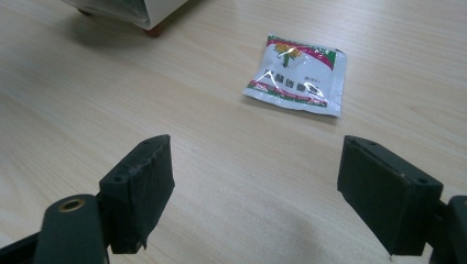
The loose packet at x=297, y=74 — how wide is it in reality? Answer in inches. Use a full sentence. The width across the loose packet at x=297, y=74 works out to 2.6 inches.
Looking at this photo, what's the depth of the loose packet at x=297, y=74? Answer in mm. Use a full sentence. The loose packet at x=297, y=74 appears at a camera distance of 185 millimetres.
